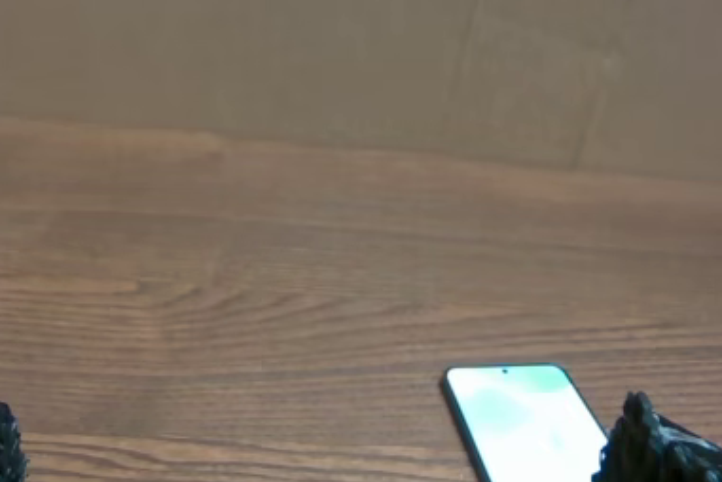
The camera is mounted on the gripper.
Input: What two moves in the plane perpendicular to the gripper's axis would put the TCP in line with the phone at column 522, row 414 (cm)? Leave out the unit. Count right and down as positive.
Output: (+10.6, +16.4)
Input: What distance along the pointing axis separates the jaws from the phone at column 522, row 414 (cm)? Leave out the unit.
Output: 17.7
